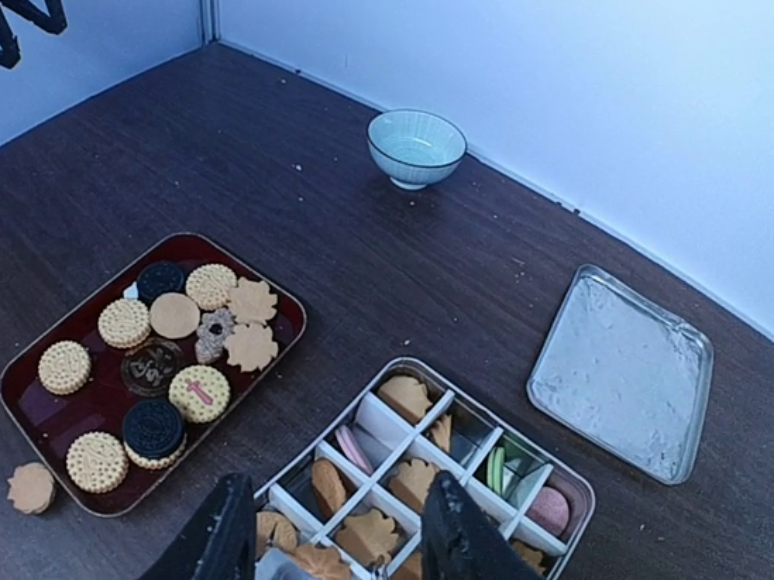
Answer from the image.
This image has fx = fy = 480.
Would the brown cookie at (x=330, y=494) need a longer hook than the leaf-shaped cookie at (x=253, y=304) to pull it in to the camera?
No.
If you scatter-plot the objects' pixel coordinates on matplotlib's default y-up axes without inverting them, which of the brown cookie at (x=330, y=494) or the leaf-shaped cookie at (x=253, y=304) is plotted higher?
The brown cookie.
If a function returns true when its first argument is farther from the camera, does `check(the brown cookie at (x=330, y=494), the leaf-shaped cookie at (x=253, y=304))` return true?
No.
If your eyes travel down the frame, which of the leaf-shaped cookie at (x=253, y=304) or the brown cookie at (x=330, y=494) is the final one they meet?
The brown cookie.
